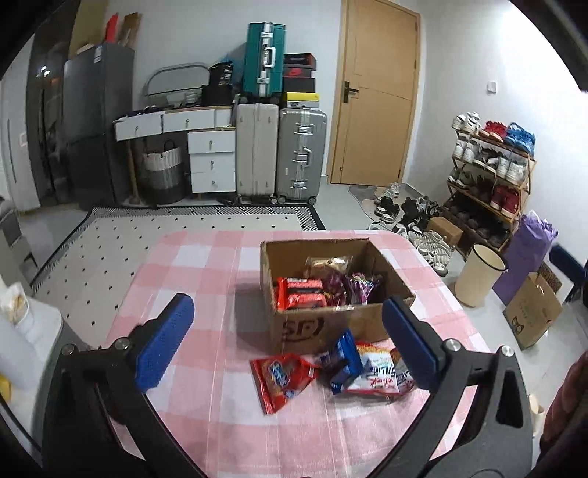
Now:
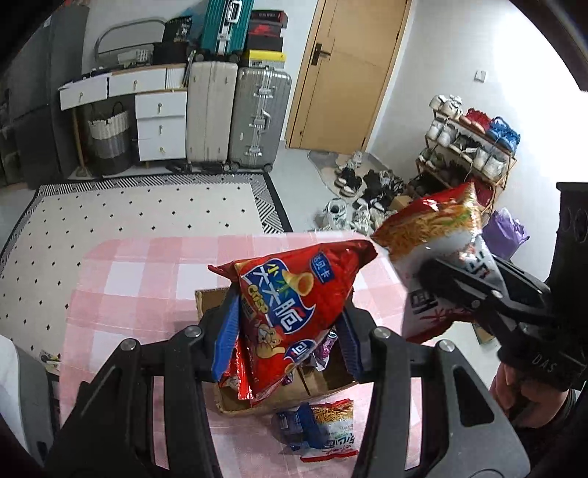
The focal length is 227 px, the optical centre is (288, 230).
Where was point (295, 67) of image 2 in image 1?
[329, 106]
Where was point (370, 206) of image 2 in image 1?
[408, 229]
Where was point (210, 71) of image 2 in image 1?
[254, 112]
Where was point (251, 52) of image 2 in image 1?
[288, 93]
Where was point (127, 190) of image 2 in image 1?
[181, 217]
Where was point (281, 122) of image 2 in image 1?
[321, 158]
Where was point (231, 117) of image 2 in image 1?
[276, 154]
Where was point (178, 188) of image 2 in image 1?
[229, 217]
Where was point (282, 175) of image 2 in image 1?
[325, 208]
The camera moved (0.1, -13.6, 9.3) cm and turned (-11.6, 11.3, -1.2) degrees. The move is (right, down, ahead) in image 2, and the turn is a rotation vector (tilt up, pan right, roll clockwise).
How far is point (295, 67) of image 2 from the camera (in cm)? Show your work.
In image 1: (329, 106)
Lens distortion: too large to triangulate
Depth ≈ 157.8 cm
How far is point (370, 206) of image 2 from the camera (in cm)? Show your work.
In image 1: (408, 229)
Lens distortion: too large to triangulate
Depth ≈ 150.4 cm
